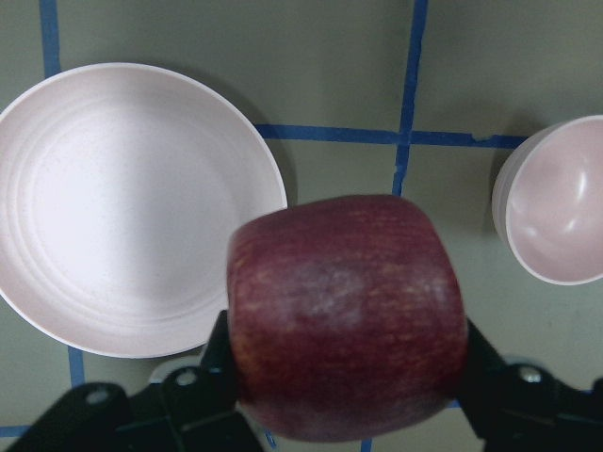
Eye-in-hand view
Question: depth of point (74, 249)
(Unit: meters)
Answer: About 0.306 meters

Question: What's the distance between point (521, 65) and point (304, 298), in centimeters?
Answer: About 30.5 centimeters

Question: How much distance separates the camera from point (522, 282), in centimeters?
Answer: About 38.5 centimeters

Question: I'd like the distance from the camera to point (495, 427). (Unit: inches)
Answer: About 3.1 inches

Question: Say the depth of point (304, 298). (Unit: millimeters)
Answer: About 108 millimeters

